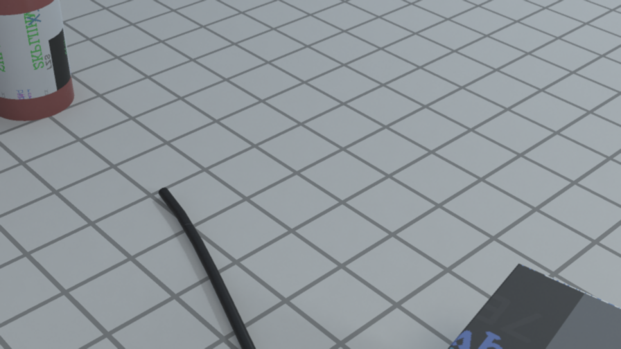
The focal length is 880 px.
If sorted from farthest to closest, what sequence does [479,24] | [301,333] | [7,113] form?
[479,24] → [7,113] → [301,333]

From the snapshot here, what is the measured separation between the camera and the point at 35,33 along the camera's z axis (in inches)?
19.46

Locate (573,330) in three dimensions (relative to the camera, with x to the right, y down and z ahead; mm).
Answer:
(87, 52, 290)

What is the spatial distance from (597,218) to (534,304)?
0.172 metres

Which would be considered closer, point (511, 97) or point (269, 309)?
point (269, 309)

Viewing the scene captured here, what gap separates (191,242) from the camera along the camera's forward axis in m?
0.428

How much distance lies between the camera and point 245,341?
37.2 cm

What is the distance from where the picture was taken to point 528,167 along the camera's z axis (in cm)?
49.1

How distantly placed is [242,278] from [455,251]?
0.345 feet

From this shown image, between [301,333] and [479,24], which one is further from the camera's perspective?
[479,24]

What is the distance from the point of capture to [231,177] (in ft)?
1.568

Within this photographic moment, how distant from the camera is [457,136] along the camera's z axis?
51.6cm

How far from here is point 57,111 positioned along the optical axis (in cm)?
52.8

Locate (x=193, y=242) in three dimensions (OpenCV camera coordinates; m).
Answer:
(-0.057, 0.033, 0.426)

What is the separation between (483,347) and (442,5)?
426 millimetres

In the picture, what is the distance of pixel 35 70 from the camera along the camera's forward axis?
50.6cm

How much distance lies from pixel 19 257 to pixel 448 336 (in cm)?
20.6

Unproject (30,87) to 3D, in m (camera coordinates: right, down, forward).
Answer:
(-0.163, -0.050, 0.510)

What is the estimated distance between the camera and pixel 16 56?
0.497 metres

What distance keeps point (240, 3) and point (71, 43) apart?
0.131m

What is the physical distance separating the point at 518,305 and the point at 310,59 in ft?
1.062

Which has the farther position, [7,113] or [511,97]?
[511,97]

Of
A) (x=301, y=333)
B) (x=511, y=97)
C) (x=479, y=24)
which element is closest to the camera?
(x=301, y=333)
